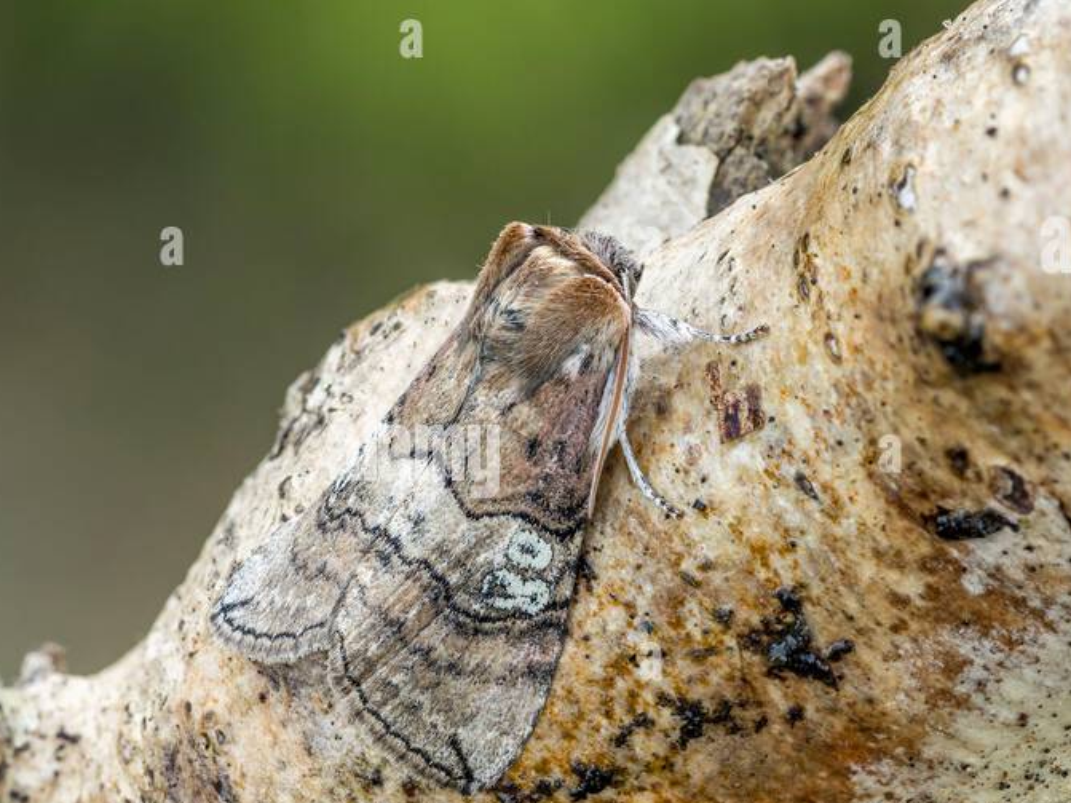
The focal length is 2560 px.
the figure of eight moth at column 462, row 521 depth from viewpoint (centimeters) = 8.3
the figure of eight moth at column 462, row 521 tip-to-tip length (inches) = 0.7
